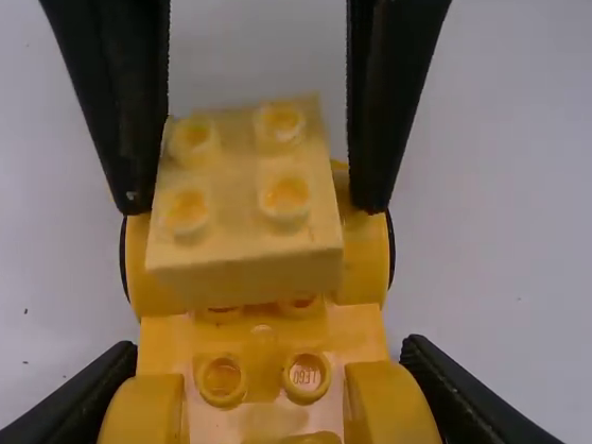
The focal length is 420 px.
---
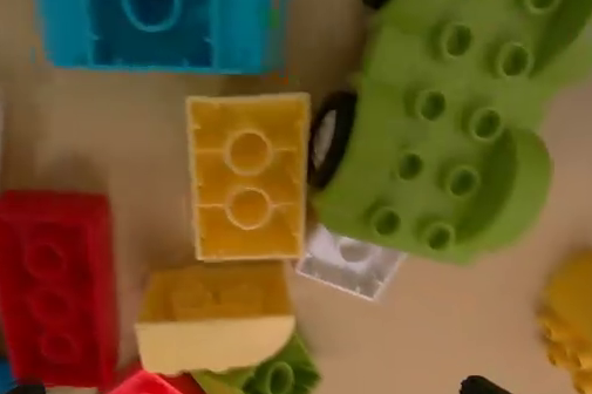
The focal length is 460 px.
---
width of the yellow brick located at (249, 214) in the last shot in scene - 0.032 meters
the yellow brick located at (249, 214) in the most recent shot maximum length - 0.048 meters
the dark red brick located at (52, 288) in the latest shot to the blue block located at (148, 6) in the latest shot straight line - 0.088 meters
